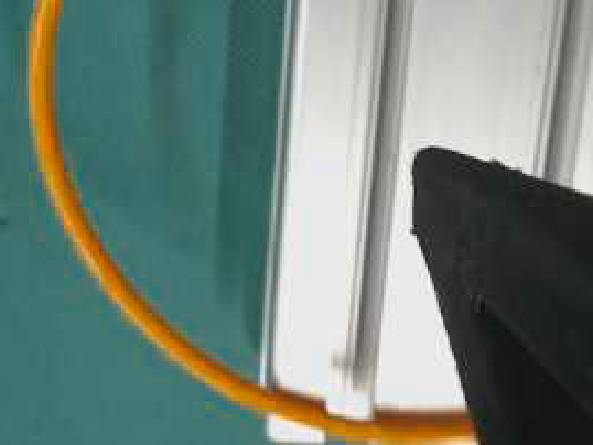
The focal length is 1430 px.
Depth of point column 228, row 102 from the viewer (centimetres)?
27.5 cm.

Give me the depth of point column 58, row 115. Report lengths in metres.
0.273 m.

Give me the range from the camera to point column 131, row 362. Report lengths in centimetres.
30.7 cm.

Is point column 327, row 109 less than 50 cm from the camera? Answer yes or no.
Yes.

